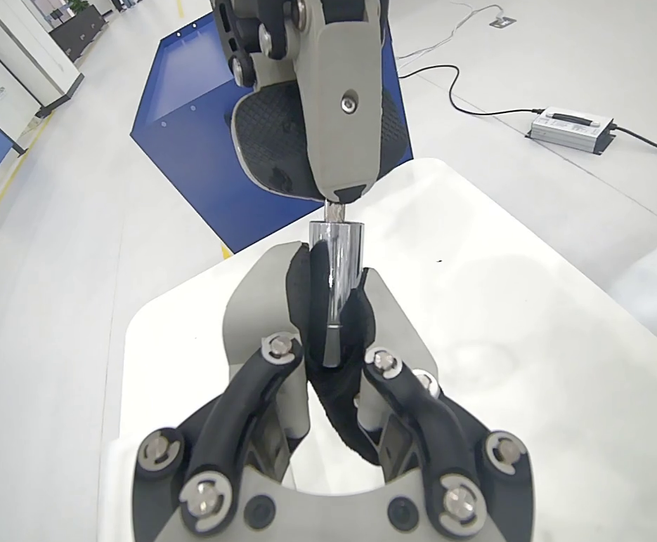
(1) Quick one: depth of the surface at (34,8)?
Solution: 4.94 m
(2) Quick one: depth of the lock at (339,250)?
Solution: 0.11 m
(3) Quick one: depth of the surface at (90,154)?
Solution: 3.20 m
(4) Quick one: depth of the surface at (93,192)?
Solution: 2.60 m
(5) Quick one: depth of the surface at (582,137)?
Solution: 1.19 m
